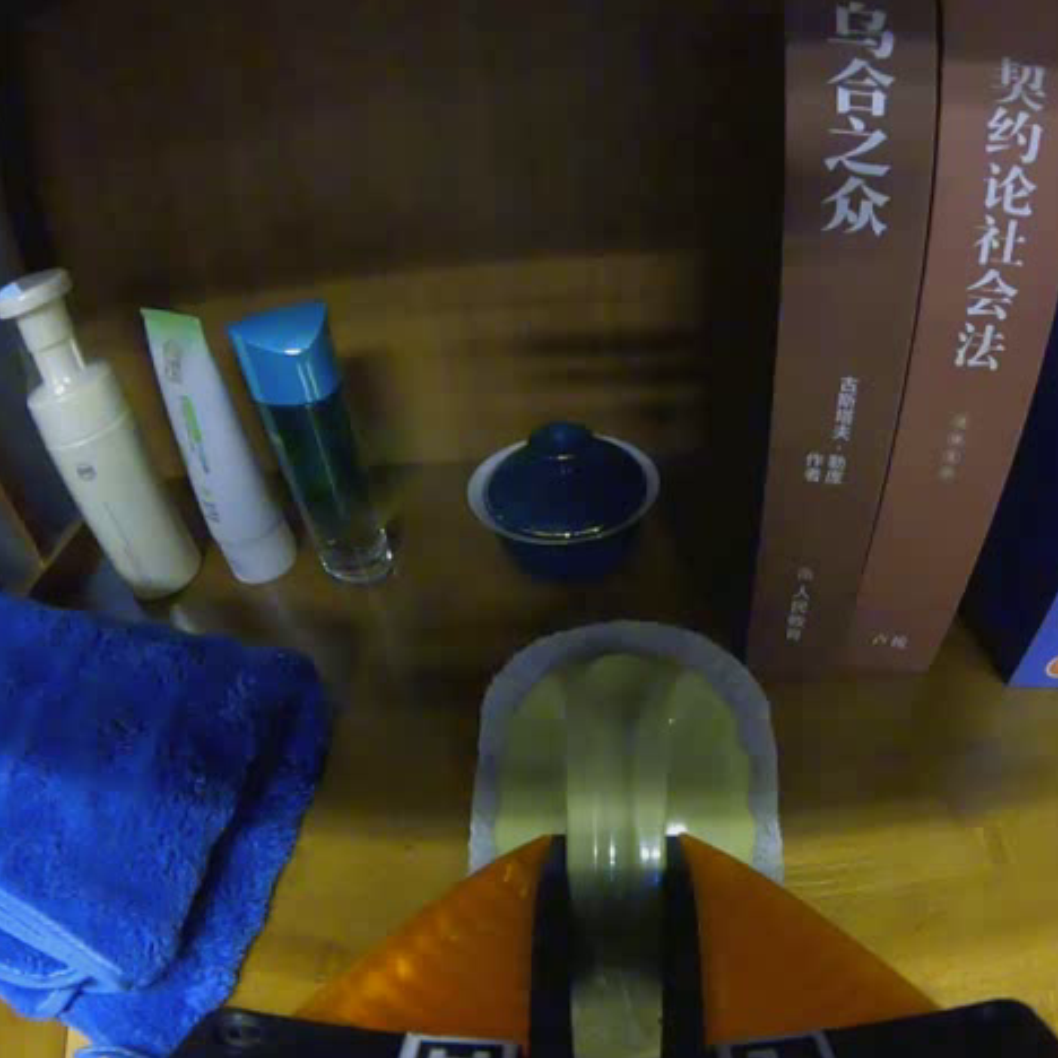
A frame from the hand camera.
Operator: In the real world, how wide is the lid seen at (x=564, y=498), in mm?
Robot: 67 mm
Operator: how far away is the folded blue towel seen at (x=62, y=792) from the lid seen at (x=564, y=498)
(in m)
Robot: 0.217 m
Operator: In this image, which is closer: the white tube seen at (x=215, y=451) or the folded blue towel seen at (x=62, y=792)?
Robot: the folded blue towel
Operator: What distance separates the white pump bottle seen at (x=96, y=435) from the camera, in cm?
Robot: 25.4 cm
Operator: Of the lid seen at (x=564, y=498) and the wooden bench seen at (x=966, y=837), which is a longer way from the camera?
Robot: the lid
